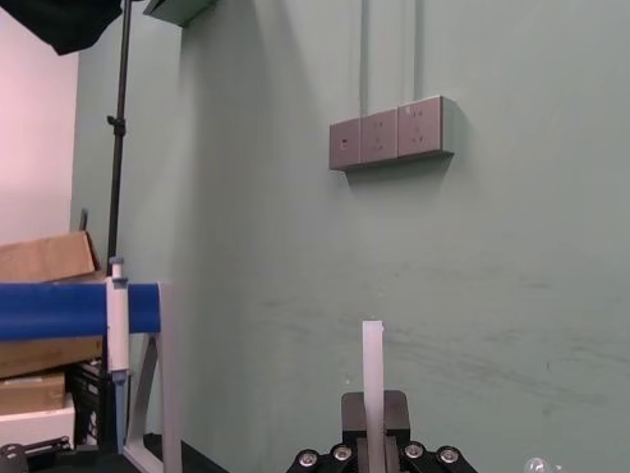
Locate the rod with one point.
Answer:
(372,354)

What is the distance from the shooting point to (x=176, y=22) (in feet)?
5.362

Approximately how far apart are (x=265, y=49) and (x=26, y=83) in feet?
5.703

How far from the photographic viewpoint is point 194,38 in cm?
157.1

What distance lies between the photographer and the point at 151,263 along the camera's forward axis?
1725 mm

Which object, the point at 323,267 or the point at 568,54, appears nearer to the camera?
the point at 568,54

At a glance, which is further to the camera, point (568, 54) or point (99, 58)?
point (99, 58)

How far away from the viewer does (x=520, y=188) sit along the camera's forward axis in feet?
2.308

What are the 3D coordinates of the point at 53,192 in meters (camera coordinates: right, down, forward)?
(-1.272, -0.216, 2.503)

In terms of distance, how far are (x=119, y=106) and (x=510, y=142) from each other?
0.919 meters

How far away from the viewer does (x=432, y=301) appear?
0.813 meters

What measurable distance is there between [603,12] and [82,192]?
234.4cm

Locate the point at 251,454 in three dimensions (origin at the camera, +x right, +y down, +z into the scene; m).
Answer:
(-0.149, 0.512, 1.196)

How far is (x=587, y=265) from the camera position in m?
0.625

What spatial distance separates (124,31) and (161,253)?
2.258 feet

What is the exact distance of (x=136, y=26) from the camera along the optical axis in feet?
6.545

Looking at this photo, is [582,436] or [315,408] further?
[315,408]

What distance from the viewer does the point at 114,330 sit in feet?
2.175
